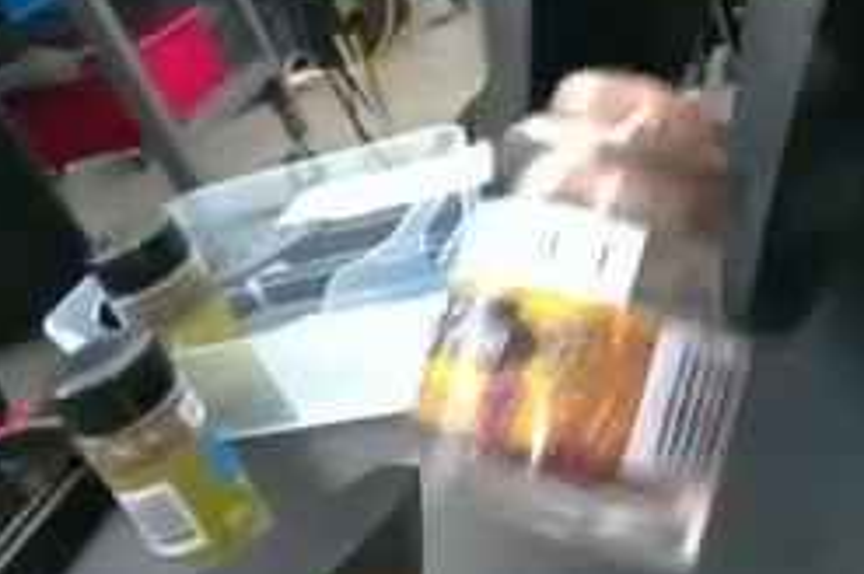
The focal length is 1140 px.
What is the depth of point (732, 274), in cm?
14.1
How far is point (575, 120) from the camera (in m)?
0.143
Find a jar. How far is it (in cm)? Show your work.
Pixel: (134, 411)
Opposite edges: (109, 486), (205, 415)
Apparent size = √((205 - 109)² + (486 - 415)²) = 119 px
Actual size ≈ 4.3 cm
Depth = focal length × actual size / apparent size = 1140 × 4.3 / 119 = 41.2 cm
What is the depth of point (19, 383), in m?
2.905
